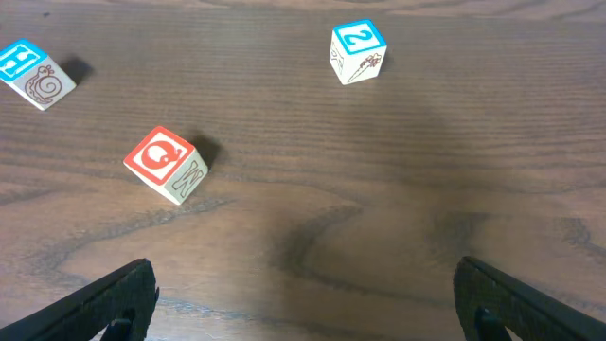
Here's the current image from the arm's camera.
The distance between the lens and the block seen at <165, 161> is 17.1 cm.
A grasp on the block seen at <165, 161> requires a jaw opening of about 4.0 cm.
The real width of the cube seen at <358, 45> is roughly 4.2 cm.
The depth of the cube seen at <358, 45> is 20.8 cm.
